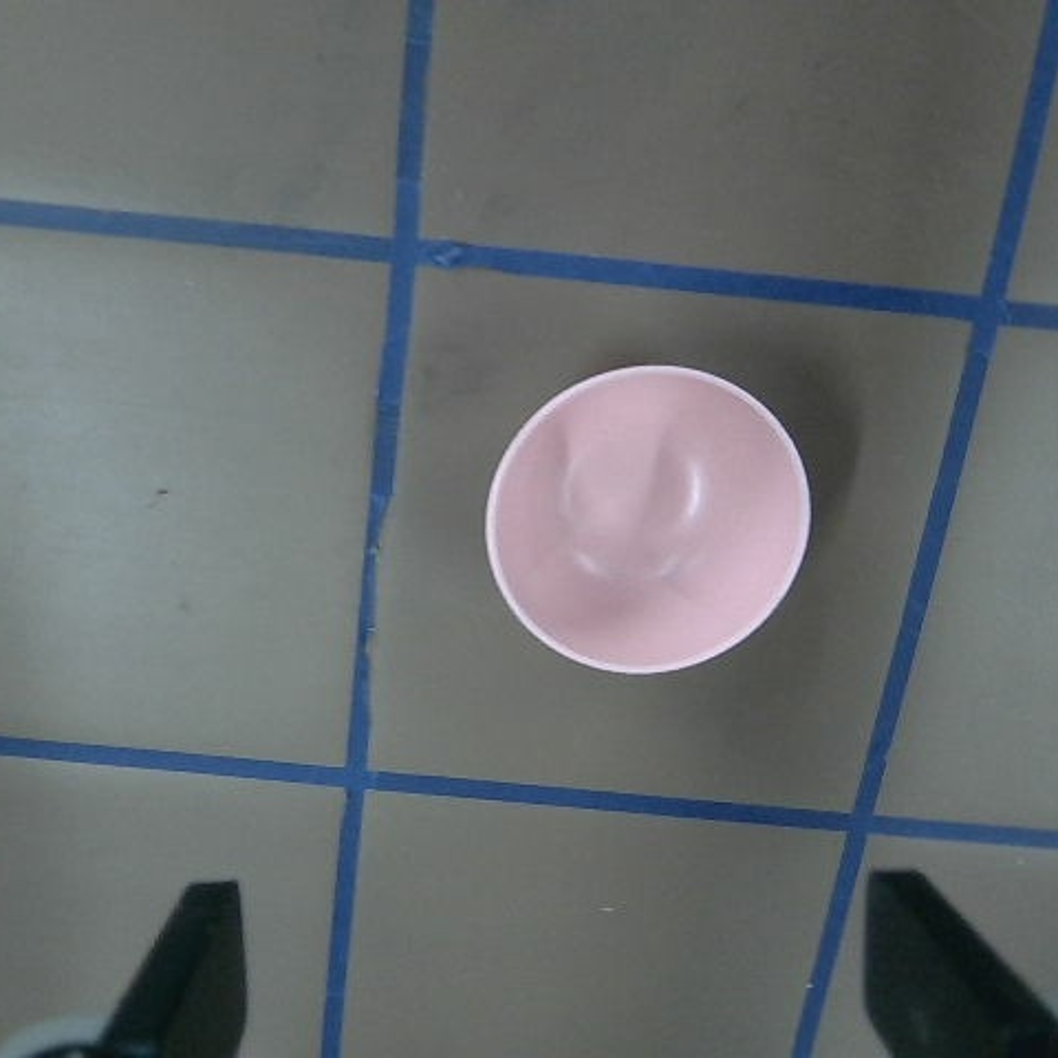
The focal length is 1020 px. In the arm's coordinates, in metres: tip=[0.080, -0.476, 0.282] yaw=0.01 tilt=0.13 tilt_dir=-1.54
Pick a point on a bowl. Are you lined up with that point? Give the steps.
Bowl: at (651, 497)
Where the gripper would land: (505, 544)
Error right in the picture: about 0.062 m
Error up in the picture: about 0.008 m
Picture right, in the arm's axes = (cos(yaw), sin(yaw)) = (cos(0.01), sin(0.01)) = (1.000, 0.010)
Picture up, in the arm's axes = (-sin(yaw), cos(yaw)) = (-0.010, 1.000)
Move = error right * picture right + error up * picture up = 0.062 * (1.000, 0.010) + 0.008 * (-0.010, 1.000) = (0.062, 0.009) m
Goal = tip + move = (0.080, -0.476) + (0.062, 0.009) = (0.142, -0.467) m
Length of the move = sqrt(0.062^2 + 0.009^2) = 0.063 m
Lined up (within 0.02 m)? 0.063 >= 0.02, so no
